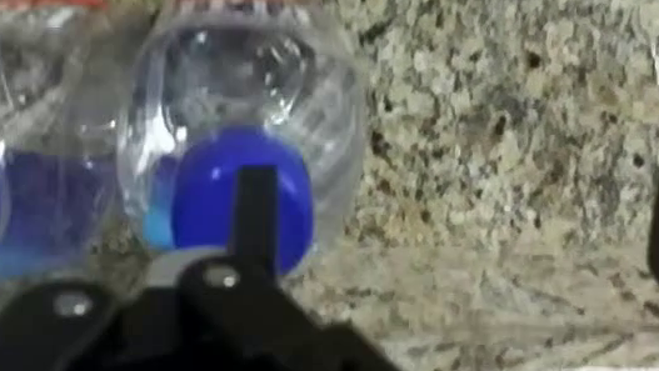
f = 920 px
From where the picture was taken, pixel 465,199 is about 388 mm away.
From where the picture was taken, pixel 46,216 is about 214 mm away.
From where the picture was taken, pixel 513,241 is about 396 mm away.
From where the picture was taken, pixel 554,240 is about 398 mm away.
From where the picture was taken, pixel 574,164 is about 387 mm away.
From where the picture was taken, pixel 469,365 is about 287 mm away.
